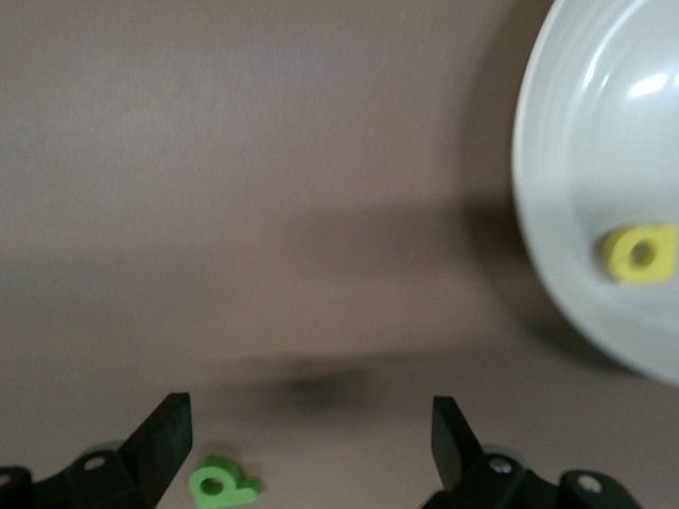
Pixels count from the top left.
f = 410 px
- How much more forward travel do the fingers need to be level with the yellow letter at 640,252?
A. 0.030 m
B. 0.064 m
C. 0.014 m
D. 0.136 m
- C
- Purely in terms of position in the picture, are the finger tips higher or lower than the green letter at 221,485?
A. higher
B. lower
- A
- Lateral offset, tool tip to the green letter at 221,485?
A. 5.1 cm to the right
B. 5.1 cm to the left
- B
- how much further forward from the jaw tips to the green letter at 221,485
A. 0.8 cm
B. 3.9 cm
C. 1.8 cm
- B
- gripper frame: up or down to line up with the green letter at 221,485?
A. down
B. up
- A
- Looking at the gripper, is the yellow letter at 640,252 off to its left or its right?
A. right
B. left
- A
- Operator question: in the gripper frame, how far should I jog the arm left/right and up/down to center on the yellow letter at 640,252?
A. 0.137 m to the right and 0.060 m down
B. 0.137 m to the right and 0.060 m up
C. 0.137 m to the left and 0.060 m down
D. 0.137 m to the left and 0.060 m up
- B
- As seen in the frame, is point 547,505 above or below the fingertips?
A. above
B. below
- B
